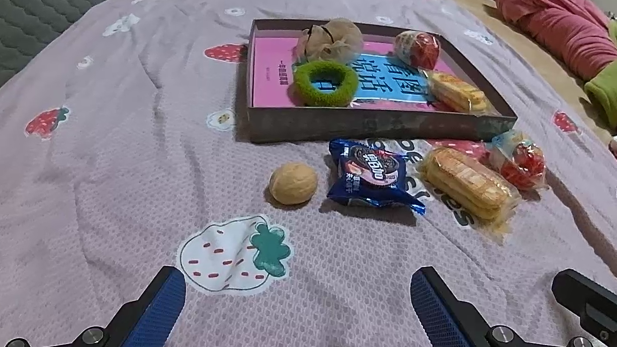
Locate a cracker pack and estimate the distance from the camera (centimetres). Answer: <469, 183>, 22 cm
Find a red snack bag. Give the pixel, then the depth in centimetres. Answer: <520, 165>, 23 cm
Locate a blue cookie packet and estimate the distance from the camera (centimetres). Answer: <371, 178>, 22 cm
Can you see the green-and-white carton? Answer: no
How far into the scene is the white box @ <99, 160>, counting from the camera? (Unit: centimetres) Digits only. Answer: not in this picture
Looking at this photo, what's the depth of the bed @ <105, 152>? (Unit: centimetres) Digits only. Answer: 24
